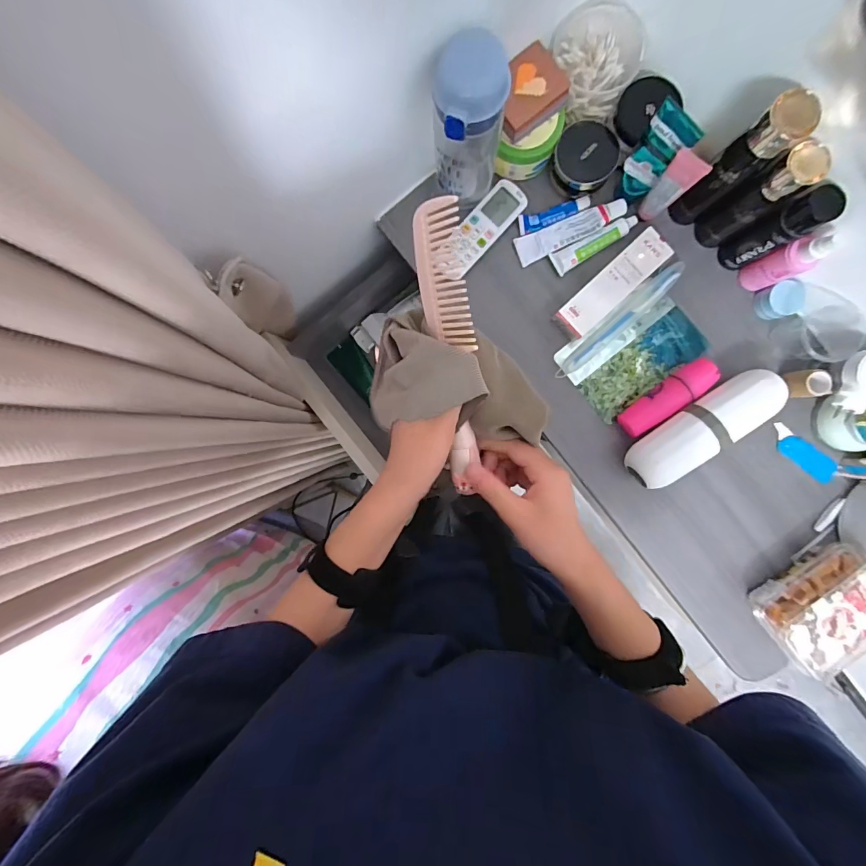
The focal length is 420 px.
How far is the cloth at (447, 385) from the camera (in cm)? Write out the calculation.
Opposite edges: (370, 404), (545, 404)
Physical size parallel to the image plane ≈ 14.2 cm
Size in the image = 545 − 370 = 175 px
Distance = focal length × physical size / size in the image = 420 × 14.2 / 175 = 34.1 cm
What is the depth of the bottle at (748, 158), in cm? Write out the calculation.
Opposite edges: (682, 225), (814, 94)
Physical size parallel to the image plane ≈ 20.4 cm
Size in the image = √((814 − 682)² + (225 − 94)²) = 186 px
Distance = focal length × physical size / size in the image = 420 × 20.4 / 186 = 46.1 cm
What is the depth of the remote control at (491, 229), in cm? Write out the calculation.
Opposite edges: (522, 190), (456, 263)
Physical size parallel to the image plane ≈ 12.8 cm
Size in the image = √((522 − 456)² + (263 − 190)²) = 98 px
Distance = focal length × physical size / size in the image = 420 × 12.8 / 98 = 54.9 cm
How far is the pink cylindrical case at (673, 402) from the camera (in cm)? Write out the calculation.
Opposite edges: (621, 429), (716, 365)
Physical size parallel to the image plane ≈ 14.8 cm
Size in the image = √((716 − 621)² + (429 − 365)²) = 115 px
Distance = focal length × physical size / size in the image = 420 × 14.8 / 115 = 54.1 cm
